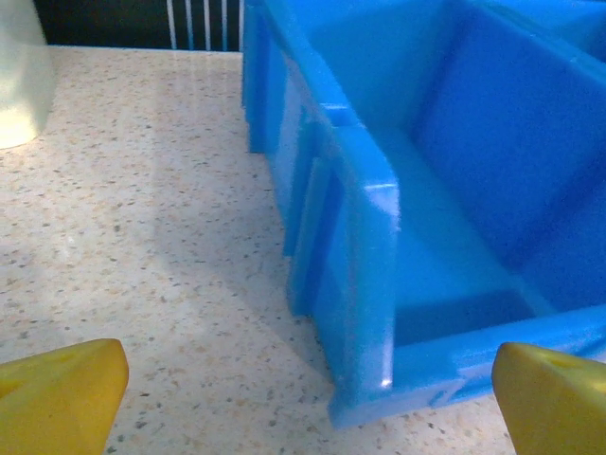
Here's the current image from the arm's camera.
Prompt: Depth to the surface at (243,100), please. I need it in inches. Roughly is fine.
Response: 10 in

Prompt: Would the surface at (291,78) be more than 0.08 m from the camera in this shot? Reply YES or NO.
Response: YES

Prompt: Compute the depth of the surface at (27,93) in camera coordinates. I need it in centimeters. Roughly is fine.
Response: 25 cm

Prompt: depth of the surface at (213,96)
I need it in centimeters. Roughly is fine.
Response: 33 cm

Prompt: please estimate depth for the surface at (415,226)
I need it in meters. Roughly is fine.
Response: 0.24 m

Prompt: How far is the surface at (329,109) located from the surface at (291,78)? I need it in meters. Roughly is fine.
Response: 0.04 m

